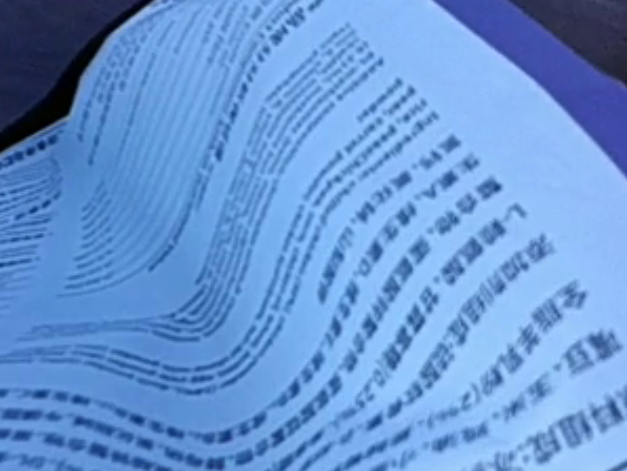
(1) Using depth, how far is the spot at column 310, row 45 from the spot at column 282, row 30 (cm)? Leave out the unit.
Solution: 0.9
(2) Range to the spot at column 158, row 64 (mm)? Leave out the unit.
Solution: 156
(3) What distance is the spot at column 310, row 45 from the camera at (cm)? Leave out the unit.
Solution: 11.8
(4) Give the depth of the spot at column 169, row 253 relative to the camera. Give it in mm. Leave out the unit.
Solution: 138
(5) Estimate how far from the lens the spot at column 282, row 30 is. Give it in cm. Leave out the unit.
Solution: 12.4
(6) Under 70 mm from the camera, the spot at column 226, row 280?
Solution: no
